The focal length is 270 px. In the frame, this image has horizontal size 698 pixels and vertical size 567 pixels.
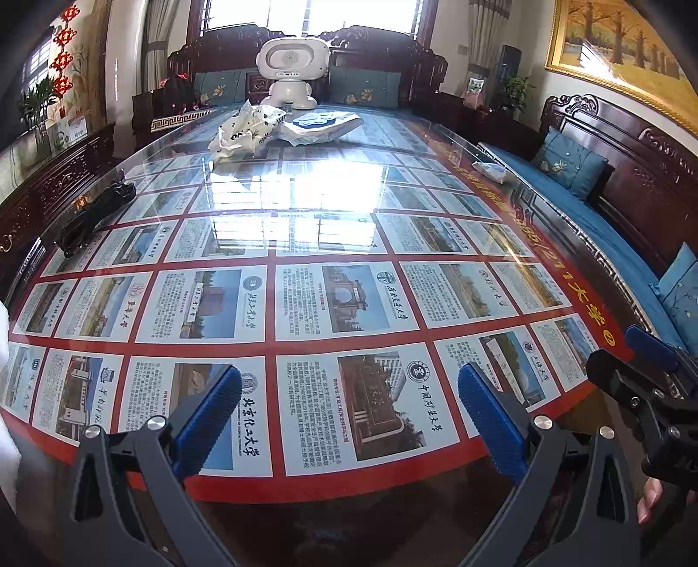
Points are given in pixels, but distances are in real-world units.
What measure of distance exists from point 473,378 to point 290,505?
10.3cm

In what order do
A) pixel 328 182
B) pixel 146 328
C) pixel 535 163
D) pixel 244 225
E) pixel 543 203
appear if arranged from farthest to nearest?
pixel 535 163 > pixel 543 203 > pixel 328 182 > pixel 244 225 > pixel 146 328

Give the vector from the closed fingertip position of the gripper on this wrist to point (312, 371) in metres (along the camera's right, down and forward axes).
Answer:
(-0.022, 0.012, 0.019)

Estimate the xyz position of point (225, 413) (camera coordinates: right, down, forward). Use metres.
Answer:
(-0.049, 0.048, 0.089)

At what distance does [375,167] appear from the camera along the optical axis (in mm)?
396

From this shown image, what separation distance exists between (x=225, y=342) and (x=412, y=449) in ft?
0.41

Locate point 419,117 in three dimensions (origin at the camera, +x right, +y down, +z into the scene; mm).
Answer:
(492, -1240, 1572)

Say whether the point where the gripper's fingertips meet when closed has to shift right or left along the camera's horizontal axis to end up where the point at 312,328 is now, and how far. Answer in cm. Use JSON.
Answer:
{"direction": "left", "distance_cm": 2.4}

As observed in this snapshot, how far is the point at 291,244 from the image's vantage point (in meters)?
0.23

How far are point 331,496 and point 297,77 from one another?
1055 mm

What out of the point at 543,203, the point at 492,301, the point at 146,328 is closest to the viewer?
the point at 146,328

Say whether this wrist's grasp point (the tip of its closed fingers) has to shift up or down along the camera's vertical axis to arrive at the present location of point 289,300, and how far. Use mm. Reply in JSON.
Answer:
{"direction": "up", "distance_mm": 28}

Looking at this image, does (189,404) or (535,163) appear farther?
(535,163)

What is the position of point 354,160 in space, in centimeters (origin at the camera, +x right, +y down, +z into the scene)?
(0.6, -21.8, 40.9)

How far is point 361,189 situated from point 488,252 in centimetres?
17.4

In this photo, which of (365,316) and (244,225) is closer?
(365,316)

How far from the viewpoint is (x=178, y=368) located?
13.4cm

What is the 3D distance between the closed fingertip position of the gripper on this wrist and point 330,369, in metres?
0.03

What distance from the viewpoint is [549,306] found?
0.22 m

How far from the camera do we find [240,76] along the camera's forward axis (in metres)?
1.34

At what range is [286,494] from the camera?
0.10 m

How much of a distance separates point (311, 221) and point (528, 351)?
0.23m

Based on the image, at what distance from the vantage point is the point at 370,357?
0.530ft

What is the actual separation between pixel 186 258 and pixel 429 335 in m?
0.21

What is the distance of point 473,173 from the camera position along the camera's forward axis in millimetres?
482

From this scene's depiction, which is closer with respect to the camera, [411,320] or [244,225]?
[411,320]

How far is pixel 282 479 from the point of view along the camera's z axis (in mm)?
104
